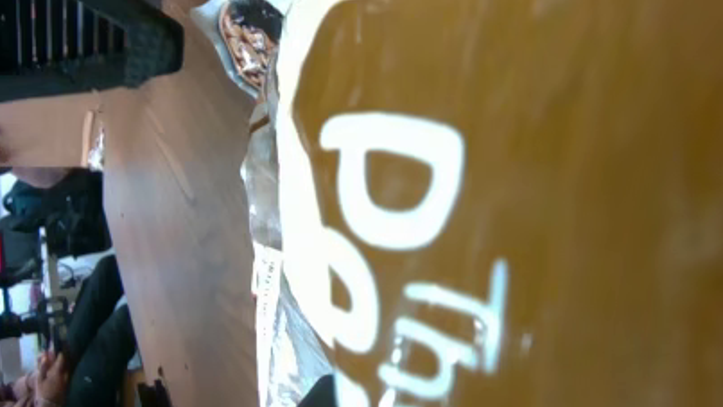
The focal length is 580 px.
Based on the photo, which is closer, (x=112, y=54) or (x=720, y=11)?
(x=720, y=11)

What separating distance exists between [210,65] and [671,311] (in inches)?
11.40

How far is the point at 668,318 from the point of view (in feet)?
0.277

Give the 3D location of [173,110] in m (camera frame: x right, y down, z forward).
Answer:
(-0.127, -0.064, 0.418)

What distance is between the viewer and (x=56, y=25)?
7.20 inches

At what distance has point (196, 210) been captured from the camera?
1.239ft

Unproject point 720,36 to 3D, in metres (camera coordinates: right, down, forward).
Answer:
(0.054, -0.025, 0.081)

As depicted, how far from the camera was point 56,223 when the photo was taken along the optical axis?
2960 millimetres

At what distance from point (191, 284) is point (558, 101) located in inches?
13.42

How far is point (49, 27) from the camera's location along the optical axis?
0.183 meters

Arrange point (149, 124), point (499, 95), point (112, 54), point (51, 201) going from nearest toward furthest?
point (499, 95), point (112, 54), point (149, 124), point (51, 201)

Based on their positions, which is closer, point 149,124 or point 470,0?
point 470,0

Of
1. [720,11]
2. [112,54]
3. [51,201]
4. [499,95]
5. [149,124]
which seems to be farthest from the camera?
[51,201]

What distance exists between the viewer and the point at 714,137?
8.3cm

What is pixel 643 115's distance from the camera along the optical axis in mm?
92

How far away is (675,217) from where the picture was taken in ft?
0.284

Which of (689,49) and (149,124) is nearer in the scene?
(689,49)

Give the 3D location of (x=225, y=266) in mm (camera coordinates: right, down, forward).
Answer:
(-73, 34, 332)

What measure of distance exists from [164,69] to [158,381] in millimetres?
417

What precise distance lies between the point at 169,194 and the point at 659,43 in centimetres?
40.4

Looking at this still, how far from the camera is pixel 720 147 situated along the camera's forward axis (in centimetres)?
8.2

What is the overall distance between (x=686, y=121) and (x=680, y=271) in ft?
0.079

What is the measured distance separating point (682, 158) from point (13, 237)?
129.11 inches
